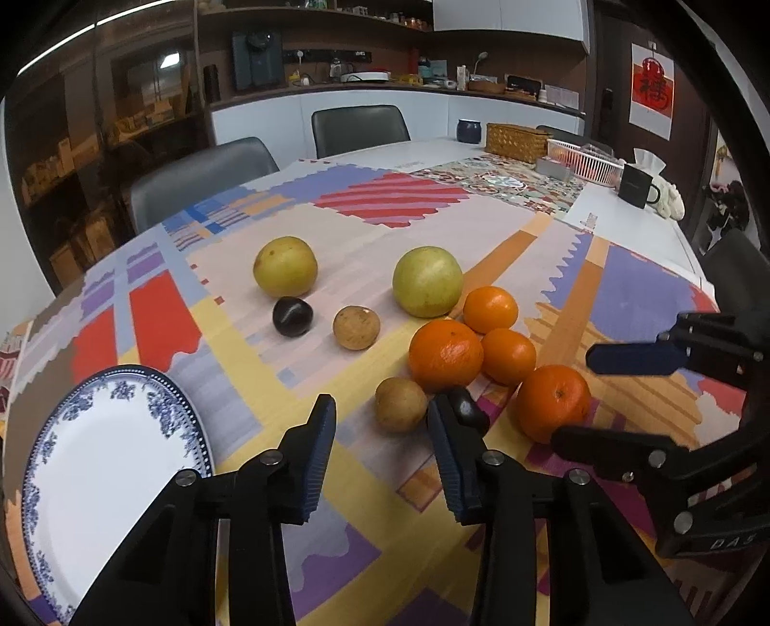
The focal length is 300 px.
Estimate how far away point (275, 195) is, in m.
0.441
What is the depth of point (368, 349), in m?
0.185
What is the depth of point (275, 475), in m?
0.072
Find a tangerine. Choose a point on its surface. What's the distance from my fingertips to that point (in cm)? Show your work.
Where the fingertips would meet: at (381, 404), depth ≈ 13.1 cm
Tangerine: at (445, 350), depth ≈ 14.1 cm
Ahead = object depth - fingertip depth = 14.1 - 13.1 = 1.0 cm
Right of the fingertips ≈ 3.1 cm
Down from the fingertips ≈ -2.4 cm
Total distance = sqrt(ahead^2 + right^2 + down^2) = sqrt(1.0^2 + 3.1^2 + (-2.4)^2) = 4.0 cm
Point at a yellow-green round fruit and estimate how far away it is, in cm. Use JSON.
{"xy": [284, 266], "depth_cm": 19.7}
